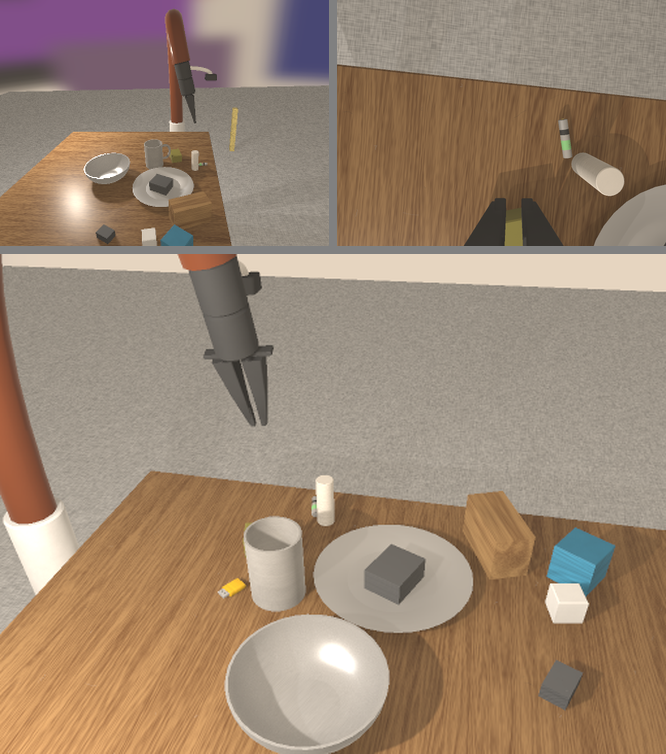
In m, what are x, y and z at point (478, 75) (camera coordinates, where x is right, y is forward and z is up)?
(-0.087, 1.084, 0.179)

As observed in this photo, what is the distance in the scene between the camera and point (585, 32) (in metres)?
1.090

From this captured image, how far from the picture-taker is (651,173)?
34.1cm

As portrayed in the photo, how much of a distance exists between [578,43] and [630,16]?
8.88 inches

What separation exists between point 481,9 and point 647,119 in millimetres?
878

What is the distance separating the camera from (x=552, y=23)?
42.63 inches

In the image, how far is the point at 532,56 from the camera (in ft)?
3.568

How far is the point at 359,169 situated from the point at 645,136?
33.0 centimetres

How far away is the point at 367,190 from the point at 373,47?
873mm

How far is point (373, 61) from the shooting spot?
3.490 feet

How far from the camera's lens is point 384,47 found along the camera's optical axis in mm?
1062

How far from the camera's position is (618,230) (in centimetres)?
33.1

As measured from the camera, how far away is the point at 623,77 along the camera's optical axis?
110.9cm

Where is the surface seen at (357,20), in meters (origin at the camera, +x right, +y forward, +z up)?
(-0.522, 1.051, 0.372)

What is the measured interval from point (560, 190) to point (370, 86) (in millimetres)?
245

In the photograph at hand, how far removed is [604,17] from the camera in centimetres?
109.0

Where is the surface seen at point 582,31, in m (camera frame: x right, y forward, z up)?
(0.311, 1.090, 0.350)
